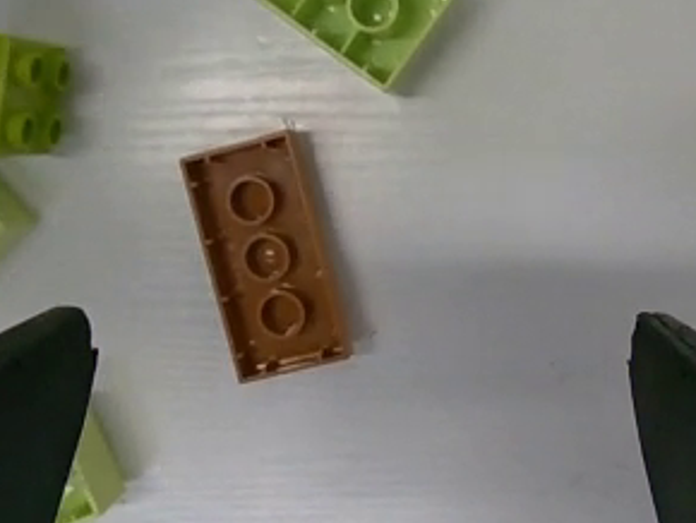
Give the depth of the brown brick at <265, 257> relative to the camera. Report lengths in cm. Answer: 26.1 centimetres
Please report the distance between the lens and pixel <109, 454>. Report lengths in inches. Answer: 10.9 inches
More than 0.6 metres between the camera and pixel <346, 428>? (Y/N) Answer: N
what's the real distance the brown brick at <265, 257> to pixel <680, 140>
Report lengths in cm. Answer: 11.6 centimetres
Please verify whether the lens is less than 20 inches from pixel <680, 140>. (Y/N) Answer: Y
